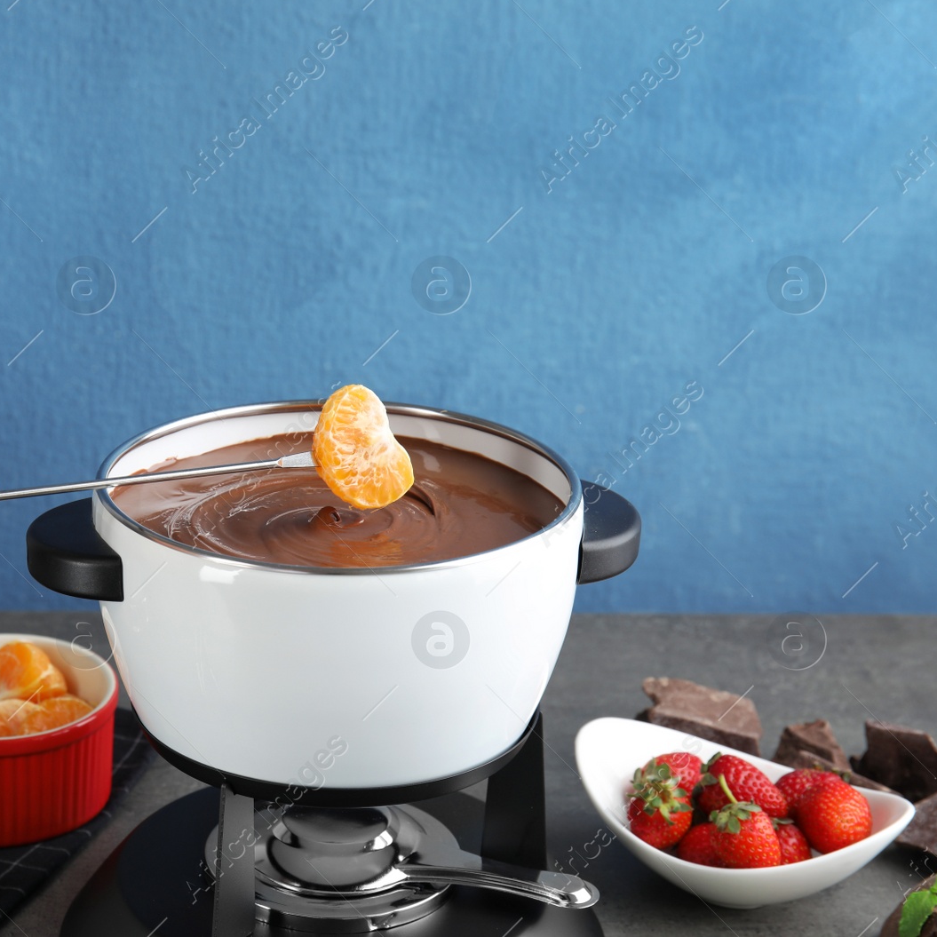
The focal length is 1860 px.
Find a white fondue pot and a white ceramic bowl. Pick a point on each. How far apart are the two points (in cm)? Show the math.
White fondue pot: at (335, 623), depth ≈ 62.4 cm
White ceramic bowl: at (715, 885), depth ≈ 77.1 cm
Offset across the image ≈ 20.2 cm
Depth offset = 77.1 − 62.4 = 14.7 cm
Distance = √(offset across the image² + depth offset²) = √(20.2² + 14.7²) = 25.0 cm
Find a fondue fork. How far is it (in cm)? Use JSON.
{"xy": [161, 475], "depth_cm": 69.2}
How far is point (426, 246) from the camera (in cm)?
106.5
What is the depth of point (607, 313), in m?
1.08
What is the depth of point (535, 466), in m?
0.72
